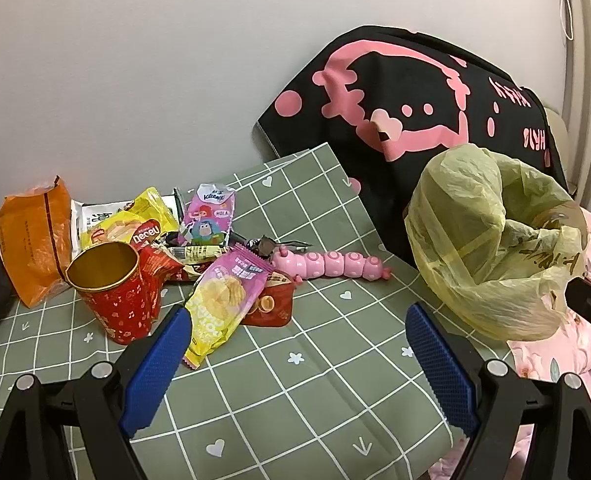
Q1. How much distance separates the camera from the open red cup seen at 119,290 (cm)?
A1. about 21.2 cm

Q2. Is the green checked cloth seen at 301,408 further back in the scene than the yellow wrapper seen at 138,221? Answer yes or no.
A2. no

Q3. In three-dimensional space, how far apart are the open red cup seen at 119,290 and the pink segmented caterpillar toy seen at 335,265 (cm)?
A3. about 23.6 cm

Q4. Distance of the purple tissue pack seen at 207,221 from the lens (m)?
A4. about 0.371 m

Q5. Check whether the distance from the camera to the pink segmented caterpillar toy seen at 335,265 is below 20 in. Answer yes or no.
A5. yes

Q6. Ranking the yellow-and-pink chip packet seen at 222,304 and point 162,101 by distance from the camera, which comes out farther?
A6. point 162,101

